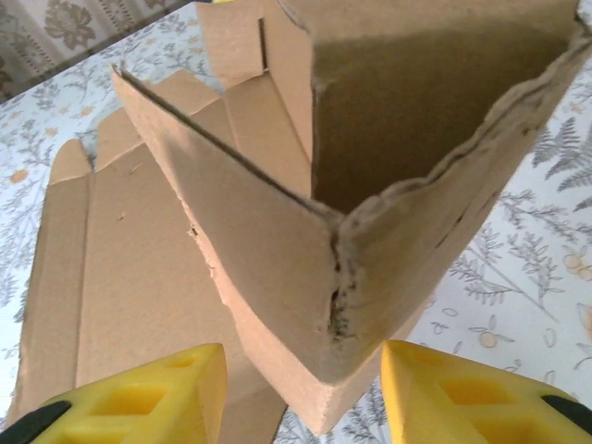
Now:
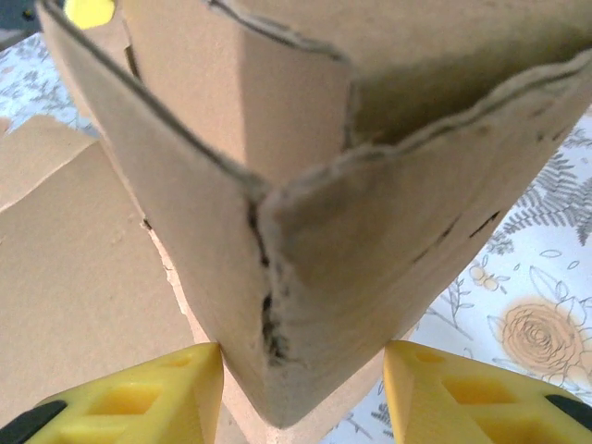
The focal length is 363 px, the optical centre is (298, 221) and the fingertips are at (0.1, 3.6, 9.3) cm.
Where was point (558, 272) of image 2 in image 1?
out of view
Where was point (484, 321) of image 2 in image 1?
[573, 306]
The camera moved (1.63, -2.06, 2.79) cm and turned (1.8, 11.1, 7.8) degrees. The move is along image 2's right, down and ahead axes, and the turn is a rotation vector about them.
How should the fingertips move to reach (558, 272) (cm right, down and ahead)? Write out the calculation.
In image 1: out of view, so can't triangulate
Estimated depth ≈ 22.4 cm
Right of the camera ≈ 16.3 cm
Down from the camera ≈ 3.2 cm
Offset = (right, down, depth) - fingertips = (16.3, 3.2, 22.4) - (0.1, 3.6, 9.3) = (16.2, -0.4, 13.1) cm
Would closing now pinch that exact spot? no
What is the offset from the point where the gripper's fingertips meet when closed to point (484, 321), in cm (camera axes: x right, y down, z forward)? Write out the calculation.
In image 1: (573, 306)
Lens distortion: small
Without the rotation = (573, 306) rotated by (-1.8, -11.1, -7.8) degrees = (485, 278)
Shift in y = 278 - 321 = -43 px
Pixels from centre = 278 - 221 = 57 px
Depth = (focal length * move down - pixels from centre * move ahead) / shift = (363 * (-2.06) - 57 * 2.79) / (-43) = (-747.78 - 159.03) / (-43) = -906.81 / (-43) = 21.1 cm
Right of the camera = (x - centre x) * depth / focal length = (484 - 298) * 21.1 / 363 = 10.8 cm
Down from the camera = (y - centre y) * depth / focal length = (321 - 221) * 21.1 / 363 = 5.8 cm
Offset = (right, down, depth) - fingertips = (10.8, 5.8, 21.1) - (0.1, 3.6, 9.3) = (10.7, 2.2, 11.8) cm
Would closing now pinch that exact spot? no
